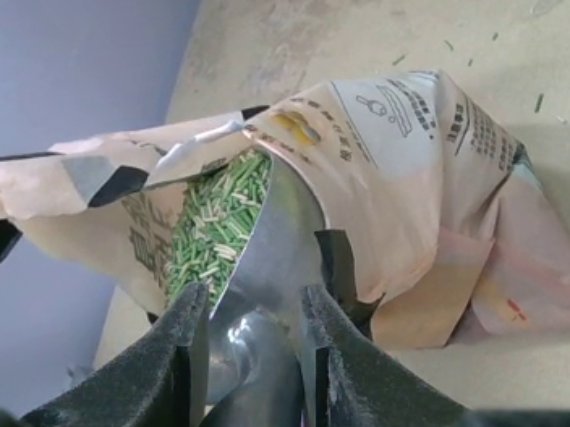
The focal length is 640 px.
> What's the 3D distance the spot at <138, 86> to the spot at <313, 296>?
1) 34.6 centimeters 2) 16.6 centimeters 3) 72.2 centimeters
3
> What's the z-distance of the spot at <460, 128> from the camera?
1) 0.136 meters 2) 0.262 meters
2
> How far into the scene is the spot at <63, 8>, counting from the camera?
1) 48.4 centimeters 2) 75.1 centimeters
2
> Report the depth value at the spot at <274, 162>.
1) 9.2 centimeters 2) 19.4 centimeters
2
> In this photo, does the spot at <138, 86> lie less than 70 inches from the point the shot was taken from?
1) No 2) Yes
2
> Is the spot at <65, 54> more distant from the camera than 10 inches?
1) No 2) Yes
2
